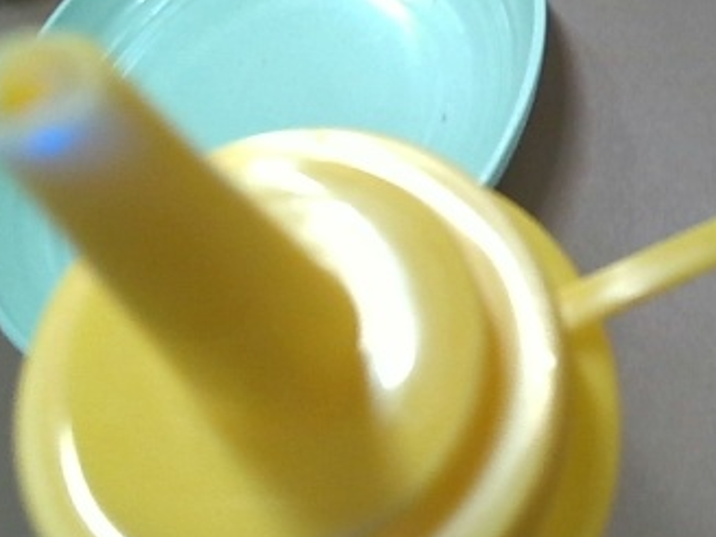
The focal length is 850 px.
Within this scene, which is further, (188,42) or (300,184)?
(188,42)

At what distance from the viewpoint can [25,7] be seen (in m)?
0.386

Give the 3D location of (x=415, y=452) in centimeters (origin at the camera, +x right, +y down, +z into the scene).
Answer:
(0.6, 1.9, 8.8)

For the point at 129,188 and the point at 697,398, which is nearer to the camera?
the point at 129,188

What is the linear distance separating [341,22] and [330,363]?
0.707 feet

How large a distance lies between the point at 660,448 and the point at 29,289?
193 millimetres

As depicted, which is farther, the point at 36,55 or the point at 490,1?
the point at 490,1

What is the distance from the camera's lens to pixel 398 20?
0.273m

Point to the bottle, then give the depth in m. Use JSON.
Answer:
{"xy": [317, 402], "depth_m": 0.091}

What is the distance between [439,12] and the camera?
26.6cm

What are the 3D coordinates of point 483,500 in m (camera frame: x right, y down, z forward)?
(0.013, 0.024, 0.088)

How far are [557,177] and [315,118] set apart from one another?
84 mm

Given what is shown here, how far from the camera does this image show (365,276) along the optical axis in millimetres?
97

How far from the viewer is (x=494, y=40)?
0.247 meters

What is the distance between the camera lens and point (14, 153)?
0.235ft

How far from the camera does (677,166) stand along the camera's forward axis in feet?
0.695

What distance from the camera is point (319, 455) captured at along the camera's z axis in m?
0.090

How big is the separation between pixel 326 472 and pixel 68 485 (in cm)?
2.9
